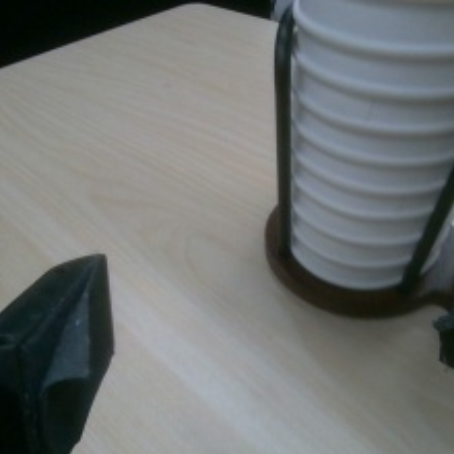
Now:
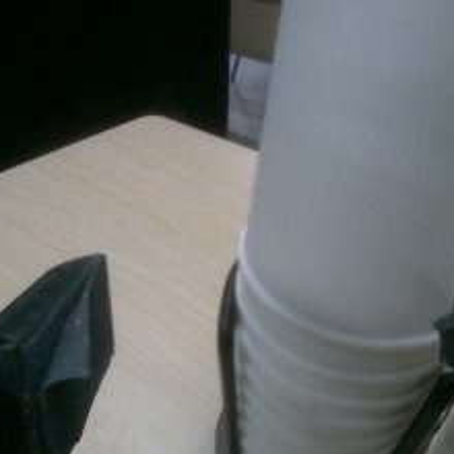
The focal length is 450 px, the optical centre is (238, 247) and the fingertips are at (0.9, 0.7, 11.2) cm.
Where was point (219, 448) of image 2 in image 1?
[270, 240]
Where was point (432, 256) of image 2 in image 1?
out of view
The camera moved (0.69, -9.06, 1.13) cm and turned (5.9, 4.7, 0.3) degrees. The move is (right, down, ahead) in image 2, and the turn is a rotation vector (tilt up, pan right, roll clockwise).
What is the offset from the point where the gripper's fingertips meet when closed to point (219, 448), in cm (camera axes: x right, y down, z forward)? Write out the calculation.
Match in image 1: (270, 240)
Lens distortion: small
With the camera's turn undone = (270, 240) rotated by (-5.9, -4.7, -0.3) degrees = (233, 286)
Disparity in y = 286 - 448 = -162 px
Pixels from centre = 286 - 247 = 39 px
Depth = (focal length * move down - pixels from centre * move ahead) / disparity = (450 * (-9.06) - 39 * 1.13) / (-162) = (-4077 - 44.07) / (-162) = -4121.07 / (-162) = 25.4 cm
Right of the camera = (x - centre x) * depth / focal length = (219 - 238) * 25.4 / 450 = -1.1 cm
Down from the camera = (y - centre y) * depth / focal length = (448 - 247) * 25.4 / 450 = 11.3 cm
From the fingertips = (right, down, depth) - fingertips = (-1.1, 11.3, 25.4) - (0.9, 0.7, 11.2) = (-2.0, 10.6, 14.2) cm
Would the fingertips close on that exact spot? no
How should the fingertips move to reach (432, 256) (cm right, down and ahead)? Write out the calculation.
Match in image 1: out of view, so can't triangulate
Depth by eye ~ 12.8 cm
Right of the camera = (x - centre x) * depth / focal length = (432 - 238) * 12.8 / 450 = 5.5 cm
Down from the camera = (y - centre y) * depth / focal length = (256 - 247) * 12.8 / 450 = 0.3 cm
From the fingertips = (right, down, depth) - fingertips = (5.5, 0.3, 12.8) - (0.9, 0.7, 11.2) = (4.6, -0.4, 1.6) cm
Would the fingertips close on that exact spot? no
